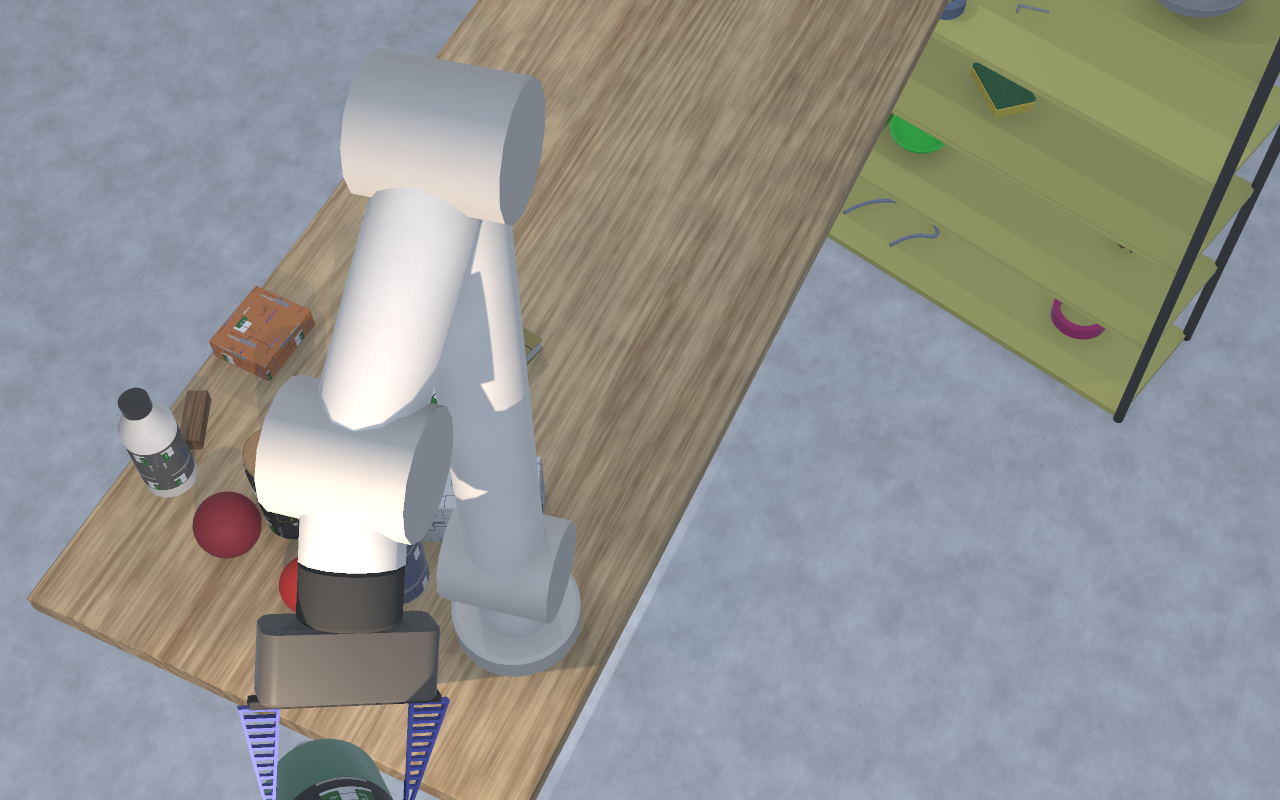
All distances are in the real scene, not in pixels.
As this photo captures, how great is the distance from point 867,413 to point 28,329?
1479mm

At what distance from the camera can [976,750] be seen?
2.306 metres

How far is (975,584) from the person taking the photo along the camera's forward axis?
8.060ft

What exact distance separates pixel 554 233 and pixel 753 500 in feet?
2.871

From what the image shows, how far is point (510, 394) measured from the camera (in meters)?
1.173

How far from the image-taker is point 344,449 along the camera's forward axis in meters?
1.003

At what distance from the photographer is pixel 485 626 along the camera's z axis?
1.487 m

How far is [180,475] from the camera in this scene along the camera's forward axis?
62.67 inches

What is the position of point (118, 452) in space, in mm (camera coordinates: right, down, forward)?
(-874, 88, 2616)

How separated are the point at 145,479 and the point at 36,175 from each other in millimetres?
1597

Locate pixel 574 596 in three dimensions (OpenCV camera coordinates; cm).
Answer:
(-6.3, 18.9, 150.4)

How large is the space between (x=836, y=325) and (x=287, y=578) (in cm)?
144.7

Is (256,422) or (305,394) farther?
(256,422)

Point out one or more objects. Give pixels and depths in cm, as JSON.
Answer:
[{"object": "bottle", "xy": [155, 444], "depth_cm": 153.3}, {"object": "block", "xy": [195, 418], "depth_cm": 164.4}]

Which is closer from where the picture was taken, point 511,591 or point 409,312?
point 409,312

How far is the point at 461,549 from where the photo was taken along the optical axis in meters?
1.385

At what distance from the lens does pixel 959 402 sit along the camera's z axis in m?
2.647

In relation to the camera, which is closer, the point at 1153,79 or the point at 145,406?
the point at 145,406
